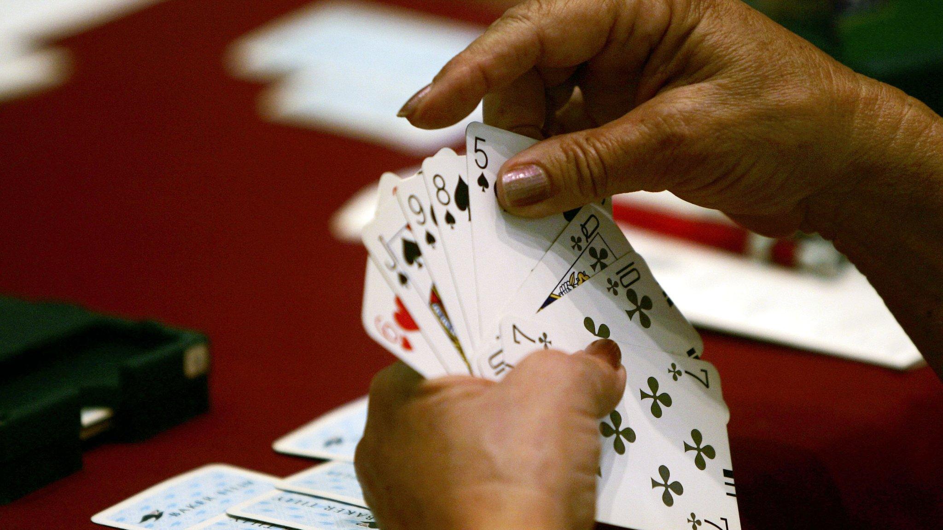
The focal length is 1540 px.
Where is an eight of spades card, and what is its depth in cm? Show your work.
Pixel: (455, 227)
Opposite edges: (439, 150), (475, 344)
Apparent size = √((475 − 439)² + (344 − 150)²) = 197 px
Real size ≈ 6.9 cm
Distance from the camera = focal length × real size / apparent size = 1540 × 6.9 / 197 = 53.9 cm
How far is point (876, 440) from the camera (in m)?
0.65
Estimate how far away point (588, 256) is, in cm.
56.2
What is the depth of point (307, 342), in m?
0.73
